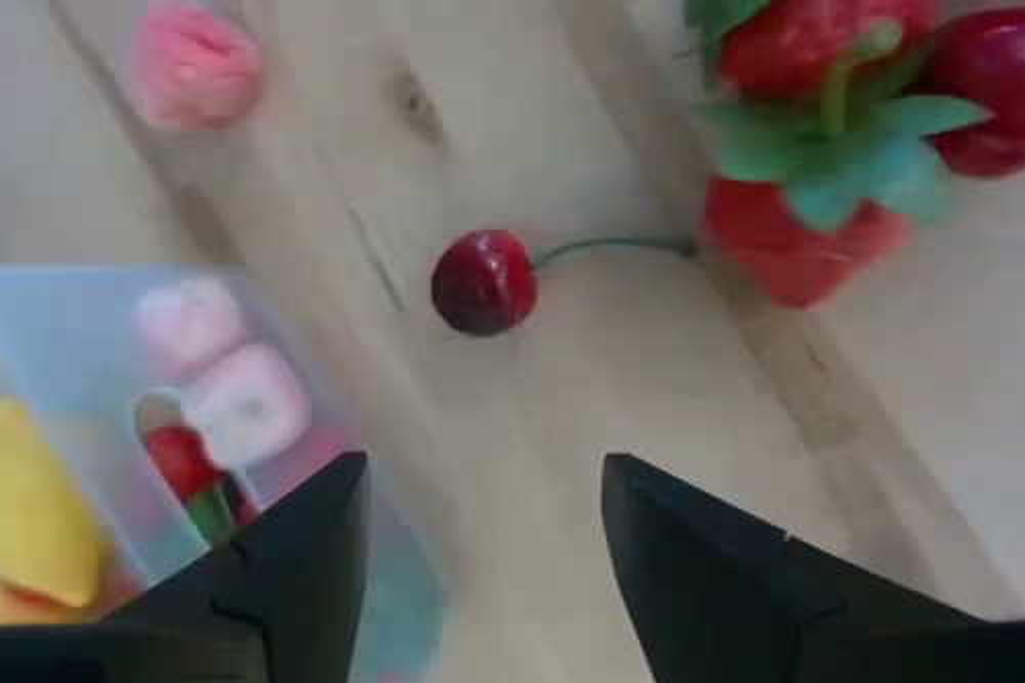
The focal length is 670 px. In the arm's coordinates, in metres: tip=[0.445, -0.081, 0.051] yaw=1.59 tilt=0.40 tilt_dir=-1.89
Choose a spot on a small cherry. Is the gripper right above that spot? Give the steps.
Small cherry: at (486, 284)
Spot straight below the gripper: (568, 398)
Offset right in the picture ~ -0.012 m
Offset up in the picture ~ 0.028 m
Picture right, in the arm's axes = (cos(yaw), sin(yaw)) = (cos(1.59), sin(1.59)) = (-0.019, 1.000)
Picture up, in the arm's axes = (-sin(yaw), cos(yaw)) = (-1.000, -0.019)
Move = offset right * picture right + offset up * picture up = -0.012 * (-0.019, 1.000) + 0.028 * (-1.000, -0.019) = (-0.028, -0.013) m
New position = tip + move = (0.445, -0.081) + (-0.028, -0.013) = (0.417, -0.094) m
Distance to move = sqrt((-0.028)**2 + (-0.013)**2) = 0.031 m
Lined up (within 0.02 m)? 0.031 >= 0.02, so no
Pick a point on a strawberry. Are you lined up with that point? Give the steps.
Strawberry: at (782, 48)
Spot straight below the gripper: (568, 398)
Offset right in the picture ~ 0.036 m
Offset up in the picture ~ 0.067 m
Picture right, in the arm's axes = (cos(yaw), sin(yaw)) = (cos(1.59), sin(1.59)) = (-0.019, 1.000)
Picture up, in the arm's axes = (-sin(yaw), cos(yaw)) = (-1.000, -0.019)
Move = offset right * picture right + offset up * picture up = 0.036 * (-0.019, 1.000) + 0.067 * (-1.000, -0.019) = (-0.068, 0.035) m
New position = tip + move = (0.445, -0.081) + (-0.068, 0.035) = (0.377, -0.046) m
Distance to move = sqrt((-0.068)**2 + 0.035**2) = 0.076 m
Lined up (within 0.02 m)? 0.076 >= 0.02, so no
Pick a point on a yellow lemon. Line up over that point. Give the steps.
Yellow lemon: at (21, 519)
Spot straight below the gripper: (568, 398)
Offset right in the picture ~ -0.132 m
Offset up in the picture ~ -0.035 m
Picture right, in the arm's axes = (cos(yaw), sin(yaw)) = (cos(1.59), sin(1.59)) = (-0.019, 1.000)
Picture up, in the arm's axes = (-sin(yaw), cos(yaw)) = (-1.000, -0.019)
Move = offset right * picture right + offset up * picture up = -0.132 * (-0.019, 1.000) + (-0.035) * (-1.000, -0.019) = (0.038, -0.131) m
New position = tip + move = (0.445, -0.081) + (0.038, -0.131) = (0.483, -0.212) m
Distance to move = sqrt(0.038**2 + (-0.131)**2) = 0.136 m
Lined up before the move (within 0.02 m)? 0.136 >= 0.02, so no
